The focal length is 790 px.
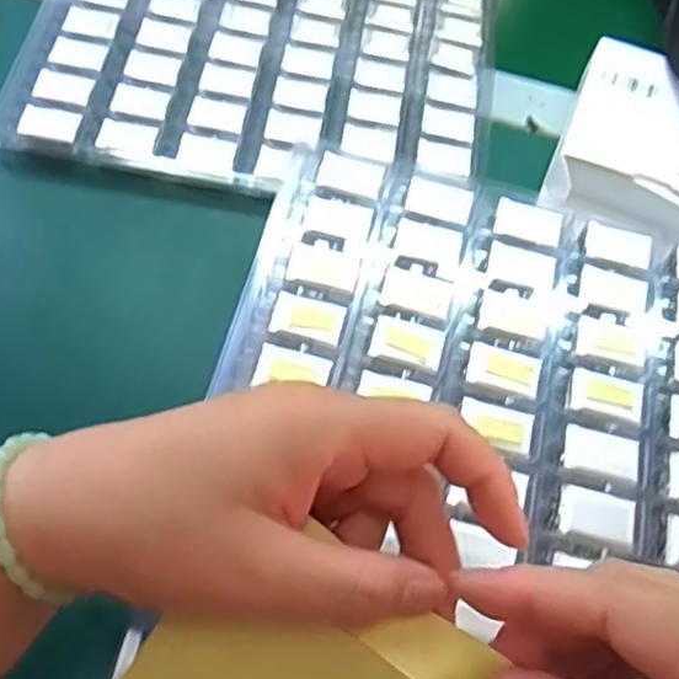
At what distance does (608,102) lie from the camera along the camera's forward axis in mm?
447

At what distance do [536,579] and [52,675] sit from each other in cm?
20.9

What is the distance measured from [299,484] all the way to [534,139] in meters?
0.31

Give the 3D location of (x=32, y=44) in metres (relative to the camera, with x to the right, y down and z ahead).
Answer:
(-0.173, -0.165, 0.439)

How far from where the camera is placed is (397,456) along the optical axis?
23.2 cm

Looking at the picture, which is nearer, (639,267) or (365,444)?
(365,444)

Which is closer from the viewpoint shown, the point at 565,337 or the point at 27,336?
the point at 565,337

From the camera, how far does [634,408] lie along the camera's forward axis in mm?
328

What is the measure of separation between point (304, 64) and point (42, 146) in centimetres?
15.5

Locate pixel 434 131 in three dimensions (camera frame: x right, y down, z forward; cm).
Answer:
(5.3, -11.8, 44.6)

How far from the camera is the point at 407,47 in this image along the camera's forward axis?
470 millimetres

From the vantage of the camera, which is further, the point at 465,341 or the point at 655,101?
the point at 655,101

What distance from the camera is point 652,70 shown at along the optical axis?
17.78 inches

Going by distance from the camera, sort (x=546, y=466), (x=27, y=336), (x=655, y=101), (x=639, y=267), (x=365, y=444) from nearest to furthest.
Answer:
(x=365, y=444) < (x=546, y=466) < (x=639, y=267) < (x=27, y=336) < (x=655, y=101)

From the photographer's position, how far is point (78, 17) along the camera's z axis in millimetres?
455

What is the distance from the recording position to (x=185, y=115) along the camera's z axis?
0.43 m

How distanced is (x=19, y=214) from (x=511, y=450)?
283mm

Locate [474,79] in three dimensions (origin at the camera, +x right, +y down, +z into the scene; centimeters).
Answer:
(7.8, -15.2, 46.2)

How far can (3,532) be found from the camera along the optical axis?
8.48 inches

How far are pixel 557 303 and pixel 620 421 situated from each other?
0.06 m

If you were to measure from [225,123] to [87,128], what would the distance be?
2.90 inches

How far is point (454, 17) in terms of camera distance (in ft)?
1.60

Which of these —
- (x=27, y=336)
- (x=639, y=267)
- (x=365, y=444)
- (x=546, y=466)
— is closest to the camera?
(x=365, y=444)
